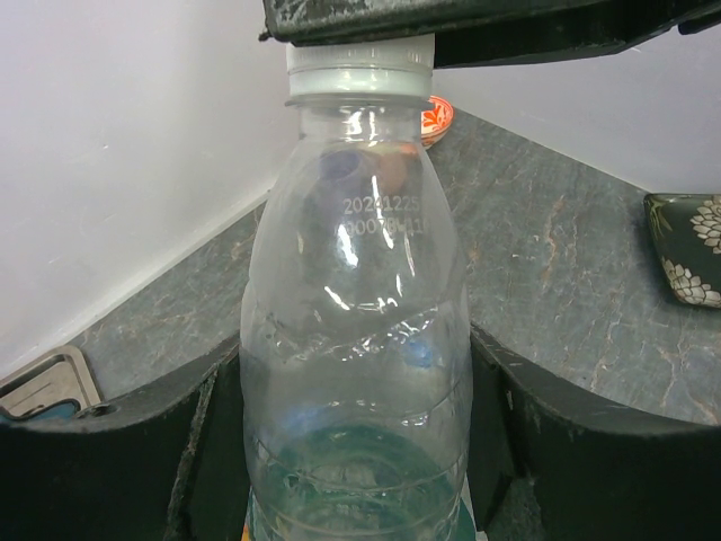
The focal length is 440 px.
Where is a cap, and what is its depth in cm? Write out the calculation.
Pixel: (391, 67)
Opposite edges: (287, 67), (432, 67)
Size in the image = 432 − 287 = 145 px
True size ≈ 2.9 cm
Depth = focal length × true size / size in the image = 440 × 2.9 / 145 = 8.8 cm
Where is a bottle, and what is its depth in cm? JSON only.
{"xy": [356, 329], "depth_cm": 8.6}
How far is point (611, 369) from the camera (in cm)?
51.1
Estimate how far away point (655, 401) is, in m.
0.483
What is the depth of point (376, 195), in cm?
8.8
